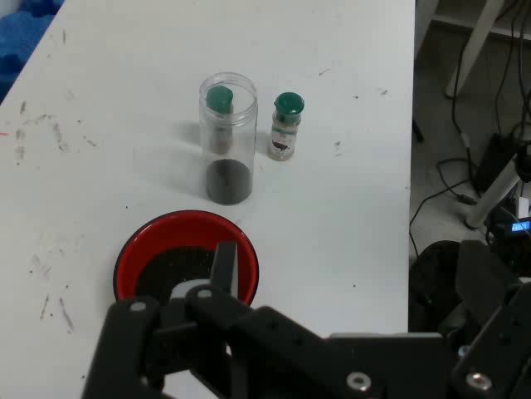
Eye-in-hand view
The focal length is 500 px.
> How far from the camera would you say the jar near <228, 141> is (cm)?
55.0
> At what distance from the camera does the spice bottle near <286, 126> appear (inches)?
25.4
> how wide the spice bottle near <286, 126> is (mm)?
32
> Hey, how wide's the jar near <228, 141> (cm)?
6.2
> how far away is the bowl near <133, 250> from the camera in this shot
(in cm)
56.9
